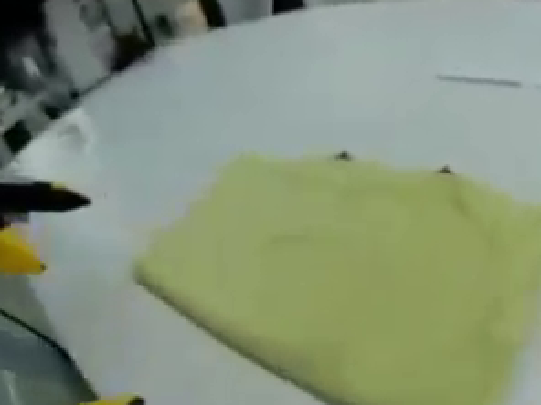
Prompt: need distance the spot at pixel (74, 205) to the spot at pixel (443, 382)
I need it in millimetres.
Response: Around 360 millimetres.

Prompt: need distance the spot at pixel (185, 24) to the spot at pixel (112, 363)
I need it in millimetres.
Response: Around 7104 millimetres.

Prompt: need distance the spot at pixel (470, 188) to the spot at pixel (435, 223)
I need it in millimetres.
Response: Around 51 millimetres.

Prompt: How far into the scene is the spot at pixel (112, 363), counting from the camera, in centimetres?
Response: Roughly 31.6 centimetres.

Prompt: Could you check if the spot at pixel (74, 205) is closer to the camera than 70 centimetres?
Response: yep

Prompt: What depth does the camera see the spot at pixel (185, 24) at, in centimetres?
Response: Its depth is about 641.0 centimetres.

